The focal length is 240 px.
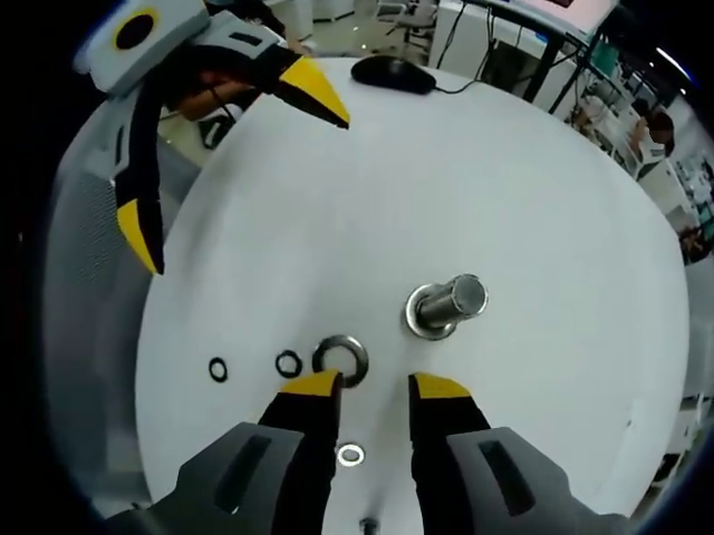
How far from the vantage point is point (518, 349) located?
142 millimetres

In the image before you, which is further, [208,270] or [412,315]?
[208,270]

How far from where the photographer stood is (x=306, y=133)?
20.1 cm

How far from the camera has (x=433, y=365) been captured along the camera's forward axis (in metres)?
0.14

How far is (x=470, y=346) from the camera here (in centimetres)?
14.4

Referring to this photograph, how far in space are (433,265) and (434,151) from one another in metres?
0.12

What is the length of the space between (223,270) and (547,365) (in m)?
0.27

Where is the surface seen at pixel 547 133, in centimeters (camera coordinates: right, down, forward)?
(26.5, -20.4, 22.3)

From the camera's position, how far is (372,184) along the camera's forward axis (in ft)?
0.59

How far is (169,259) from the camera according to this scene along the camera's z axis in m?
0.16

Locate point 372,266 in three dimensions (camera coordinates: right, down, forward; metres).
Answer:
(0.004, -0.004, 0.160)

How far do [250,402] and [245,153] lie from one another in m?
0.22

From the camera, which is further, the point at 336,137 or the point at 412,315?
the point at 336,137

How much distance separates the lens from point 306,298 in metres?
0.15

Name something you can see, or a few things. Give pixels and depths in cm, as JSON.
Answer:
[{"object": "black computer mouse", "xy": [391, 75], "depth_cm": 21.2}]

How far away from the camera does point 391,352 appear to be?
0.471 feet

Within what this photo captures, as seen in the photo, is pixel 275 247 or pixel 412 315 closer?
pixel 412 315

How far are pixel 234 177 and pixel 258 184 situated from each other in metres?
0.03
